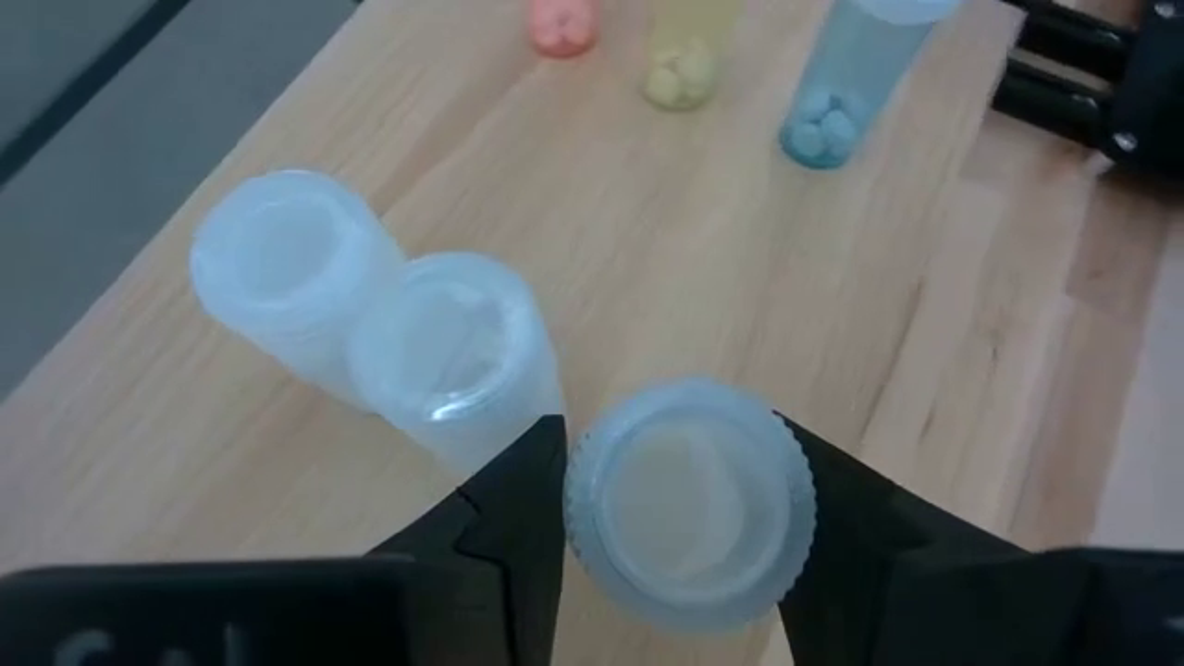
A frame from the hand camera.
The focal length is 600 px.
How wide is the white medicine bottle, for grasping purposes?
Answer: 30 mm
